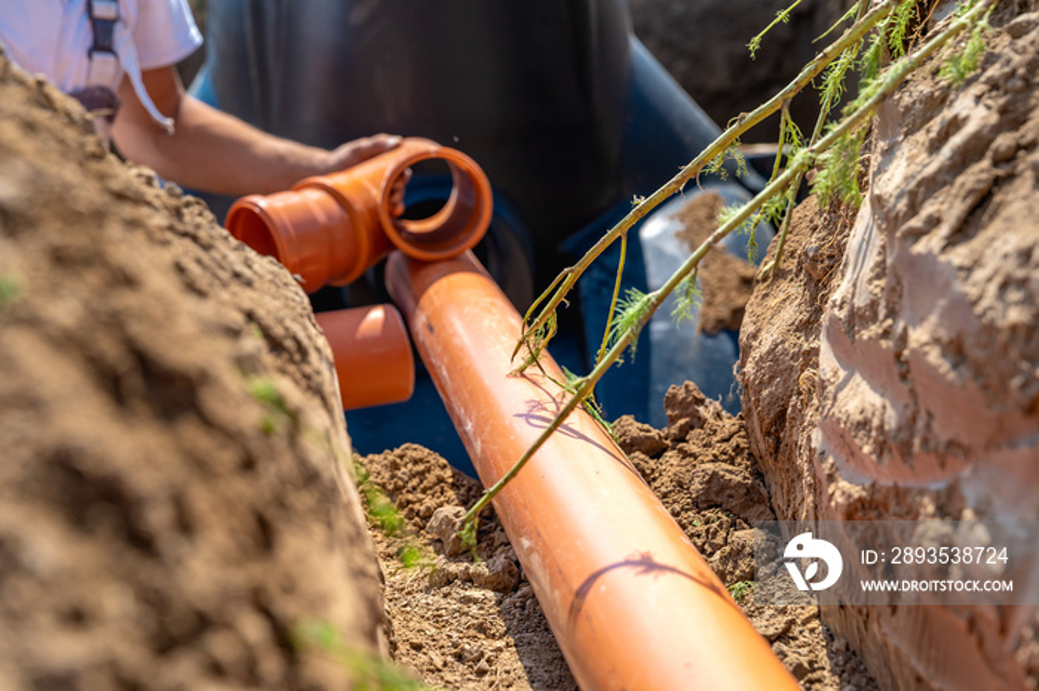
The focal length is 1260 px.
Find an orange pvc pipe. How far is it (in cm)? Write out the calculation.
Position in the image: (362, 218)
Edges: (235, 236), (490, 194)
Size in pixels = √((490 − 235)² + (236 − 194)²) = 258 px
Actual size ≈ 25.0 cm
Distance = focal length × actual size ÷ size in pixels = 1260 × 25.0 ÷ 258 = 122.1 cm
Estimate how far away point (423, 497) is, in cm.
107.4
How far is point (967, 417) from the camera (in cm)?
76.7
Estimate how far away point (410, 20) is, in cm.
138.3
